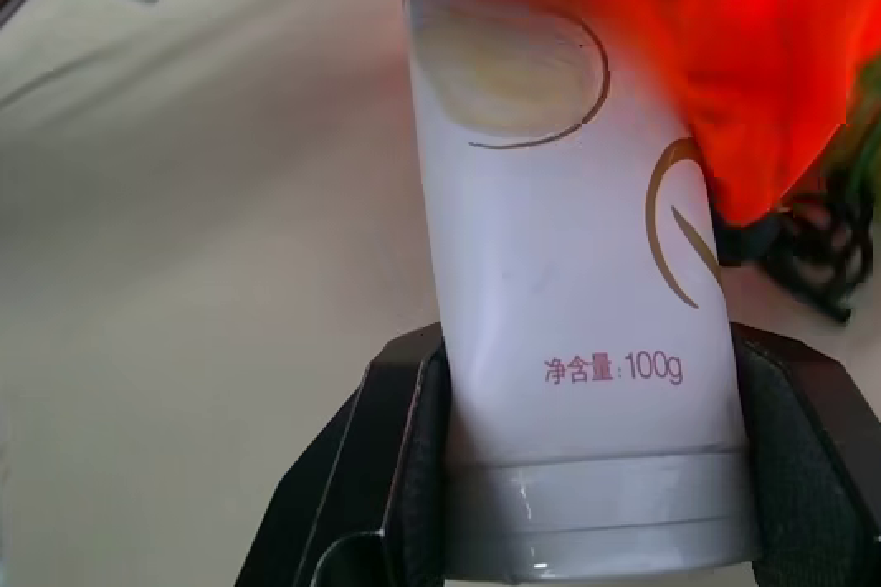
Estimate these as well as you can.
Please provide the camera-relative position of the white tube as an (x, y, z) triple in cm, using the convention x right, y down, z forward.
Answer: 0.9, 1.7, 7.2
